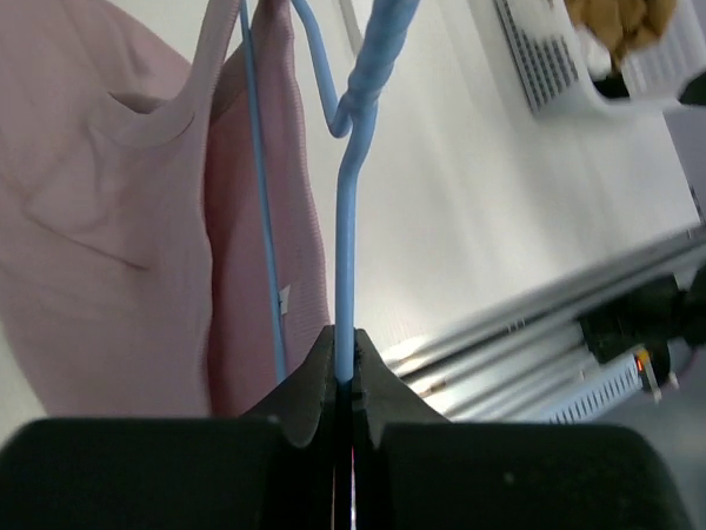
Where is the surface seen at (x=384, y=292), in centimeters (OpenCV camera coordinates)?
(3.1, 2.7, 45.3)

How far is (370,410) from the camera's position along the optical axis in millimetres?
75

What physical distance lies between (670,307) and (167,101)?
0.577 meters

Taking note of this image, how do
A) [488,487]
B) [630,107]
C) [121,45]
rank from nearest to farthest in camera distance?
1. [488,487]
2. [121,45]
3. [630,107]

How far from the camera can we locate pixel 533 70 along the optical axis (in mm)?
563

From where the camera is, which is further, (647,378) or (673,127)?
(673,127)

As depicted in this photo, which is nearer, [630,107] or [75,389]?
[75,389]

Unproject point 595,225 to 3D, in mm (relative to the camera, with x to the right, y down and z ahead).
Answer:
(321, -52, 602)

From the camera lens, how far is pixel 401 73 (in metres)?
0.505

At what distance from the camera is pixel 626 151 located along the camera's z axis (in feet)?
2.154

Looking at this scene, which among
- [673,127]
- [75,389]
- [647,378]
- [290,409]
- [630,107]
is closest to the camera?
[290,409]

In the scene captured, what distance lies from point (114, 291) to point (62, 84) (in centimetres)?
16.5

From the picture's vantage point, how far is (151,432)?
0.108 ft

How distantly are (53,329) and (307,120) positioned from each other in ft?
0.921

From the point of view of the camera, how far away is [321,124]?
0.453 m

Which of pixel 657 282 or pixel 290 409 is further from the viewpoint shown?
pixel 657 282

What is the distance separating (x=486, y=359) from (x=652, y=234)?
0.360m

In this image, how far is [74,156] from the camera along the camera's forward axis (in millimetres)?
348

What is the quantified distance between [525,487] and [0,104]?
1.385ft

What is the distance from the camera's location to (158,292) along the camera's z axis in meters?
0.345

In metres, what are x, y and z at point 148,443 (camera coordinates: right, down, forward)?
(-0.015, 0.013, 0.032)

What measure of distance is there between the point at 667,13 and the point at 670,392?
47.4 cm

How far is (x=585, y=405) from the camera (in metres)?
0.539
